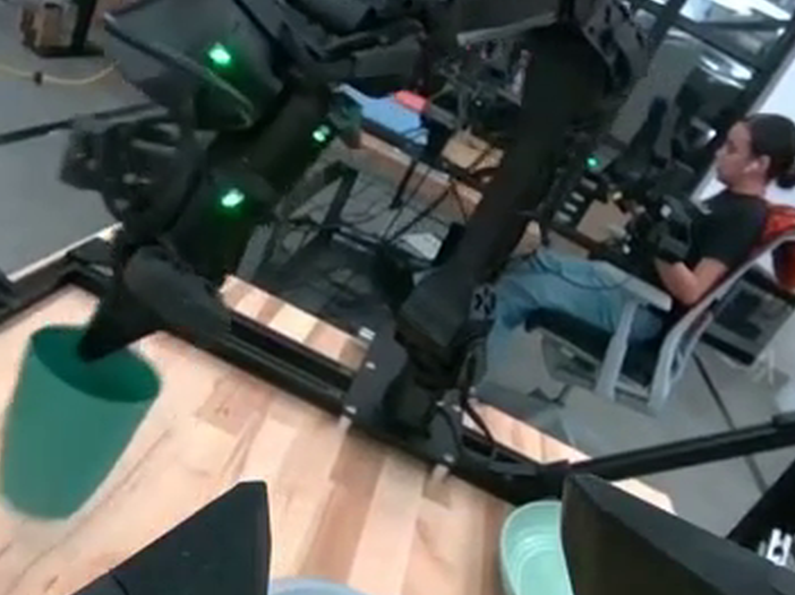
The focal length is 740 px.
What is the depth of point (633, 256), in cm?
227.4
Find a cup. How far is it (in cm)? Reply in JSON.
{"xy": [80, 406], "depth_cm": 41.6}
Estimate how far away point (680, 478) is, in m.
3.216
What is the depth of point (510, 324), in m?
2.453
